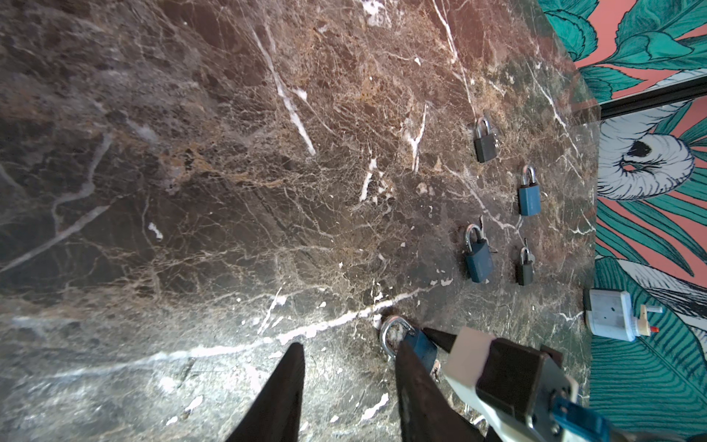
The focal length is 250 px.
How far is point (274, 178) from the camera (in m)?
0.173
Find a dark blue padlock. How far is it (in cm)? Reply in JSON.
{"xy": [528, 192], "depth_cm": 36.1}
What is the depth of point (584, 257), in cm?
53.8
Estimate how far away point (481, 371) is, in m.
0.126
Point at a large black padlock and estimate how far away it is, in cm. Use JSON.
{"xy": [484, 143], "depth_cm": 30.4}
